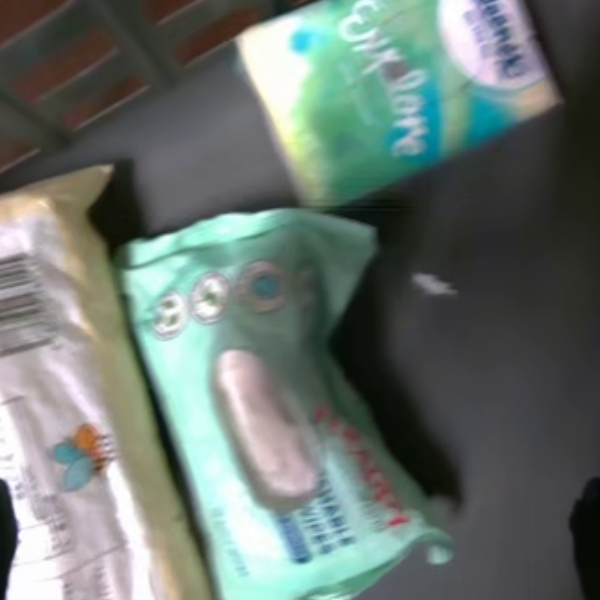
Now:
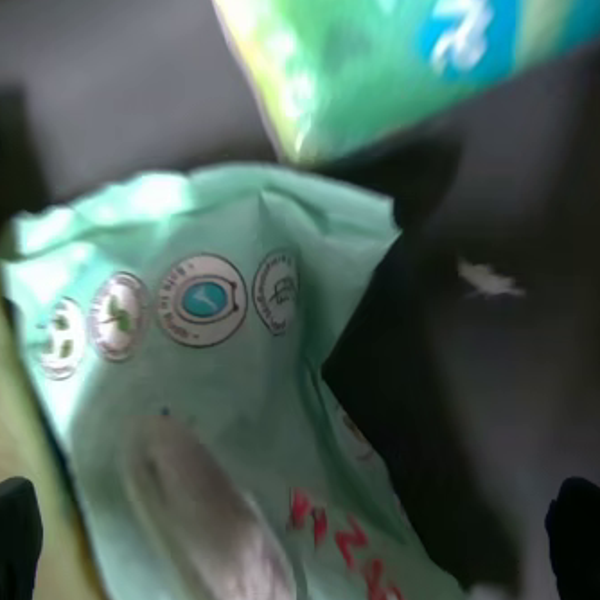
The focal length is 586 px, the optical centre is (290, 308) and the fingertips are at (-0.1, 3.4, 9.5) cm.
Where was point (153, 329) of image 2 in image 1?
[233, 303]
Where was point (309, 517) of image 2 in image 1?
[326, 419]
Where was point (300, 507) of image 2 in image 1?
[321, 412]
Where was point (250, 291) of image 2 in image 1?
[290, 282]
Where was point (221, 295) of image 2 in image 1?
[274, 283]
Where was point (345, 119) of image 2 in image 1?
[346, 183]
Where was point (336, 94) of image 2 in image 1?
[341, 169]
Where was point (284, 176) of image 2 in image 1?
[310, 215]
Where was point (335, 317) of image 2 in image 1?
[337, 301]
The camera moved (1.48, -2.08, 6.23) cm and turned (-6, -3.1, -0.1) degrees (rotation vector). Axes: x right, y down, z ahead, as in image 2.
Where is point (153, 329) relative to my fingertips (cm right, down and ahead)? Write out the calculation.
Same point in image 1: (233, 303)
Lens distortion: small
With the camera's turn undone = (233, 303) rotated by (6, 3.1, 0.1) degrees = (265, 241)
Shift in x = 265 - 153 = 112 px
Pixels from centre = 265 - 290 = -25 px
Depth = (focal length * move right - pixels from centre * move ahead) / shift = (586 * 1.48 - (-25) * 6.23) / 112 = (867.28 - (-155.75)) / 112 = 1023.03 / 112 = 9.1 cm
Right of the camera = (x - centre x) * depth / focal length = (153 - 290) * 9.1 / 586 = -2.1 cm
Down from the camera = (y - centre y) * depth / focal length = (329 - 308) * 9.1 / 586 = 0.3 cm
From the fingertips = (right, down, depth) - fingertips = (-2.1, 0.3, 9.1) - (-0.1, 3.4, 9.5) = (-2.0, -3.1, -0.4) cm
Would the fingertips close on that exact spot? no
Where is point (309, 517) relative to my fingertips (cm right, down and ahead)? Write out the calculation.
Same point in image 1: (326, 419)
Lens distortion: small
With the camera's turn undone = (326, 419) rotated by (6, 3.1, 0.1) degrees = (357, 357)
Shift in y = 357 - 517 = -160 px
Pixels from centre = 357 - 308 = 49 px
Depth = (focal length * move down - pixels from centre * move ahead) / shift = (586 * (-2.08) - 49 * 6.23) / (-160) = (-1218.88 - 305.27) / (-160) = -1524.15 / (-160) = 9.5 cm
Right of the camera = (x - centre x) * depth / focal length = (309 - 290) * 9.5 / 586 = 0.3 cm
Down from the camera = (y - centre y) * depth / focal length = (517 - 308) * 9.5 / 586 = 3.4 cm
From the fingertips = (right, down, depth) - fingertips = (0.3, 3.4, 9.5) - (-0.1, 3.4, 9.5) = (0.4, 0.0, 0.0) cm
Would the fingertips close on that exact spot? yes
